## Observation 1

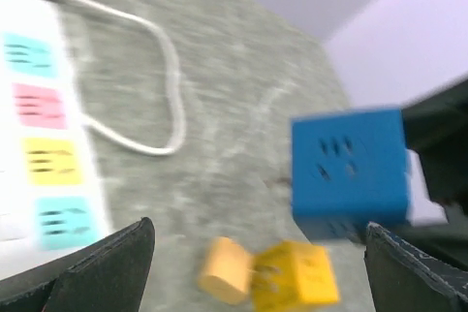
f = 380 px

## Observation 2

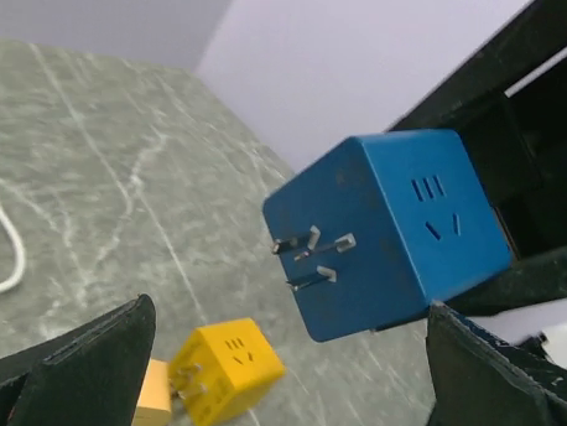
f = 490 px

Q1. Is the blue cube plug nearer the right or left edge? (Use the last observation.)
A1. right

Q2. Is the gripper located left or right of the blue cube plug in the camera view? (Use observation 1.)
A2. left

